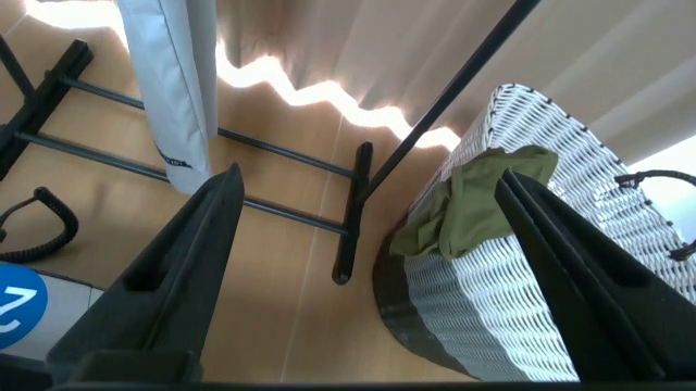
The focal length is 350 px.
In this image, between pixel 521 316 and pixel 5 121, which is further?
pixel 5 121

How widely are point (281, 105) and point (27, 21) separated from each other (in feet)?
1.831

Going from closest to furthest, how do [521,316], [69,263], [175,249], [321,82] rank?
[175,249] → [521,316] → [69,263] → [321,82]

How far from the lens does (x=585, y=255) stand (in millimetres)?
109

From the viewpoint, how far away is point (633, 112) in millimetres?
838

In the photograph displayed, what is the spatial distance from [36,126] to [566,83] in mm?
1127

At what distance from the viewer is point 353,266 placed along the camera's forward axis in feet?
2.585

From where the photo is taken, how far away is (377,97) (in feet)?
2.966

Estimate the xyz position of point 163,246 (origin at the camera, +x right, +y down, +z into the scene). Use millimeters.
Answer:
(-59, 16, 113)

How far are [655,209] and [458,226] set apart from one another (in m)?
0.334

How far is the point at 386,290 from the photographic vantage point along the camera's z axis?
724 millimetres

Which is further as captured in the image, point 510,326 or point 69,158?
point 69,158

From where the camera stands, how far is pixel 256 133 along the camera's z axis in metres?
0.823

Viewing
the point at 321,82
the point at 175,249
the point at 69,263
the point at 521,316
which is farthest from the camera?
the point at 321,82

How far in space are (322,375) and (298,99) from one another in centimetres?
63.4

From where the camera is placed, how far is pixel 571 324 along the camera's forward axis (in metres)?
0.112

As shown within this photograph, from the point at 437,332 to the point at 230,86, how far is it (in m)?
0.713

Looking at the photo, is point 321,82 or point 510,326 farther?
point 321,82

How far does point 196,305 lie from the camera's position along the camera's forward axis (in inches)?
4.40

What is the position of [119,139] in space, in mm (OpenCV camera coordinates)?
(-472, -117, 717)

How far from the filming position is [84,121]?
0.705 meters

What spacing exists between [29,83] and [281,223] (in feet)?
1.835

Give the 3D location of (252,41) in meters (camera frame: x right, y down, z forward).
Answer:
(-0.219, -0.360, 0.811)
